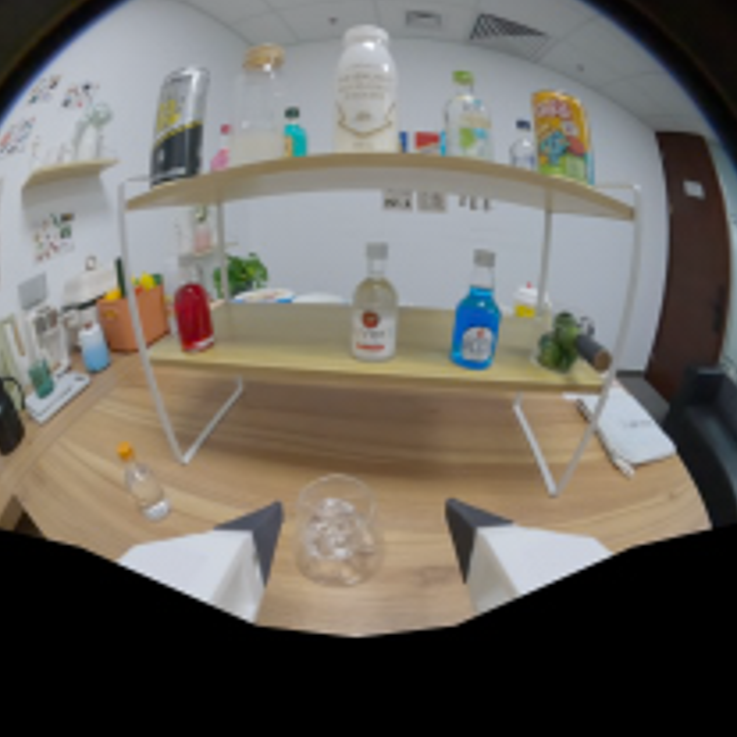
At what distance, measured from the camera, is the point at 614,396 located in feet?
1.52

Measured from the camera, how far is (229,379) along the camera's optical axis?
0.56m

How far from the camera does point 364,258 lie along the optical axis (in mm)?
1969

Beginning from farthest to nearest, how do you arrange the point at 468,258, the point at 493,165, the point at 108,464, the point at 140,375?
the point at 468,258, the point at 140,375, the point at 108,464, the point at 493,165

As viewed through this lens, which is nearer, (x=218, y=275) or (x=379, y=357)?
(x=379, y=357)

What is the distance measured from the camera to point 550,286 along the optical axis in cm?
190.1

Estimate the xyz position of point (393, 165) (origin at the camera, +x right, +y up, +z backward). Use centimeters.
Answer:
(1.8, 13.8, -17.9)

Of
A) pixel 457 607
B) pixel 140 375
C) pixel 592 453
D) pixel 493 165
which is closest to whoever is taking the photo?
pixel 493 165

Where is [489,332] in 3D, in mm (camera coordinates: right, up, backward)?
(100, 29, -243)

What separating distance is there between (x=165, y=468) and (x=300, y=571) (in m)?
0.24

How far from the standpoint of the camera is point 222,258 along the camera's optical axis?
410mm

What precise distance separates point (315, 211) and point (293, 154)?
177.5cm

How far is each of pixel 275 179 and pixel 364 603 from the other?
374mm

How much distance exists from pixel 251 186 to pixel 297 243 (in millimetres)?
1875

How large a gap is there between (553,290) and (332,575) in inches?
90.33

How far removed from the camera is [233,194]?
0.934 feet

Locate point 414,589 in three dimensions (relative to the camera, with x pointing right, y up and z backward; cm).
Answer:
(4.4, -20.0, -22.6)

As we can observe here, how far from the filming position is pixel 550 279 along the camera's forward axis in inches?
73.91

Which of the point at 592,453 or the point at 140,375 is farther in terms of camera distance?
the point at 140,375

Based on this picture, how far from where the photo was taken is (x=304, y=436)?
0.42 meters

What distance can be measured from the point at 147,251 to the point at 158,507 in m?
1.22

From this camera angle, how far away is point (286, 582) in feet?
0.74

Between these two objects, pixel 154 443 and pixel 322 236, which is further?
pixel 322 236
